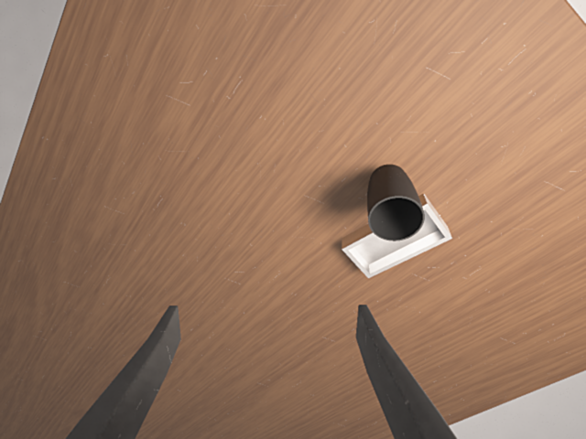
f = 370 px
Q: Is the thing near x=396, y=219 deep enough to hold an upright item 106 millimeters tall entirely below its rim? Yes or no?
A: No
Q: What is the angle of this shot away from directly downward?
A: Around 35 degrees
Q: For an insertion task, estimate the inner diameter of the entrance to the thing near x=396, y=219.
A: Around 50 millimeters
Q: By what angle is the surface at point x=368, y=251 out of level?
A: Around 0 degrees
